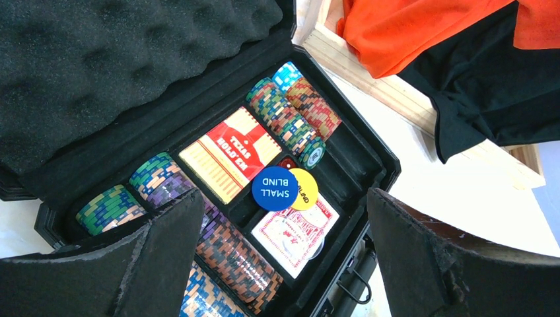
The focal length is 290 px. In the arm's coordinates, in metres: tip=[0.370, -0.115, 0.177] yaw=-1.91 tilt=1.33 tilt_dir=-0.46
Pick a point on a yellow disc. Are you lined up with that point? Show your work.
Yellow disc: pixel (308, 191)
Where the gripper would land, going straight down: (227, 232)
Error right in the picture ≈ 0.090 m
Error up in the picture ≈ 0.056 m
Picture right, in the arm's axes = (cos(yaw), sin(yaw)) = (cos(-1.91), sin(-1.91)) = (-0.333, -0.943)
Picture up, in the arm's axes = (-sin(yaw), cos(yaw)) = (0.943, -0.333)
Move = error right × picture right + error up × picture up = 0.090 × (-0.333, -0.943) + 0.056 × (0.943, -0.333) = (0.023, -0.104) m
Goal = tip + move = (0.370, -0.115) + (0.023, -0.104) = (0.393, -0.219) m
Distance to move = √(0.023² + (-0.104)²) = 0.107 m
Lined up (within 0.02 m)? 0.107 ≥ 0.02, so no
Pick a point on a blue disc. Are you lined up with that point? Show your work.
Blue disc: pixel (275, 181)
Where the gripper would land, going straight down: (227, 232)
Error right in the picture ≈ 0.049 m
Error up in the picture ≈ 0.059 m
Picture right, in the arm's axes = (cos(yaw), sin(yaw)) = (cos(-1.91), sin(-1.91)) = (-0.333, -0.943)
Picture up, in the arm's axes = (-sin(yaw), cos(yaw)) = (0.943, -0.333)
Move = error right × picture right + error up × picture up = 0.049 × (-0.333, -0.943) + 0.059 × (0.943, -0.333) = (0.039, -0.066) m
Goal = tip + move = (0.370, -0.115) + (0.039, -0.066) = (0.409, -0.181) m
Distance to move = √(0.039² + (-0.066)²) = 0.077 m
Lined up (within 0.02 m)? 0.077 ≥ 0.02, so no
